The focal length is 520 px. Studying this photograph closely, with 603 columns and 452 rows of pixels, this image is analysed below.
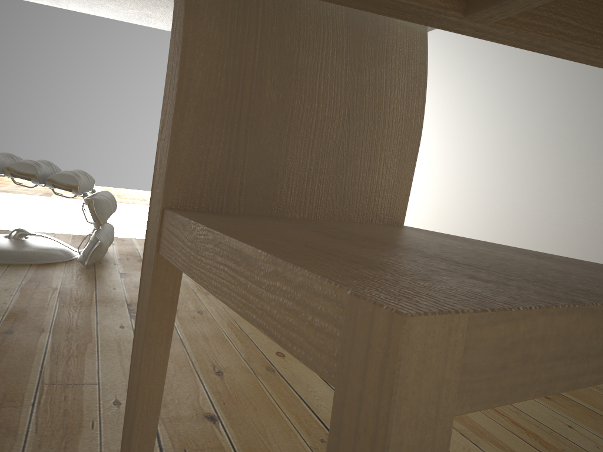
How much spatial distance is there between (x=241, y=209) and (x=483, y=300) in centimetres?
38

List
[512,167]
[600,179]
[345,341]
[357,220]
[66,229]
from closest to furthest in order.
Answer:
[345,341]
[357,220]
[66,229]
[600,179]
[512,167]

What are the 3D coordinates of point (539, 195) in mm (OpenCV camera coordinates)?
(2096, -134, 4594)

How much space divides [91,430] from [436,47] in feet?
20.1

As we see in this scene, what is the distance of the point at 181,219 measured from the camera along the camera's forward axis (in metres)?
0.50

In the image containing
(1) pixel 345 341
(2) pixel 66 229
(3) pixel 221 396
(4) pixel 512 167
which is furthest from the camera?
(4) pixel 512 167

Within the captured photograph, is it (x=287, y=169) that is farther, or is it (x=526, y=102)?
(x=526, y=102)

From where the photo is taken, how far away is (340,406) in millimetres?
241

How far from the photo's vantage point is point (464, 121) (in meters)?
5.63

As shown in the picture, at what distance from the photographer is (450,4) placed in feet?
1.33

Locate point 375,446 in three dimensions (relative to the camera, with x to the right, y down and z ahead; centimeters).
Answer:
(3, 10, 22)

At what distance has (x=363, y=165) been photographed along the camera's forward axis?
68cm

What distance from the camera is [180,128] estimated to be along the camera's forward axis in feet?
1.79

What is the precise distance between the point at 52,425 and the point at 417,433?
90 cm

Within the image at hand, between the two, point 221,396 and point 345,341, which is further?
point 221,396

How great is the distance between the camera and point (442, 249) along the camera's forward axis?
0.48 m

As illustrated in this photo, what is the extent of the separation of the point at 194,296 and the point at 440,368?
180 centimetres

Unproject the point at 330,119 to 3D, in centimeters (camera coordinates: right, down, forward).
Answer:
(4, -11, 64)

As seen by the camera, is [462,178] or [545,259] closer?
[545,259]

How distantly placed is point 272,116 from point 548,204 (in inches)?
176

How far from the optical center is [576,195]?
4247mm

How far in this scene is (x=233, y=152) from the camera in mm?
584

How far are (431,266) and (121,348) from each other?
1.16 metres
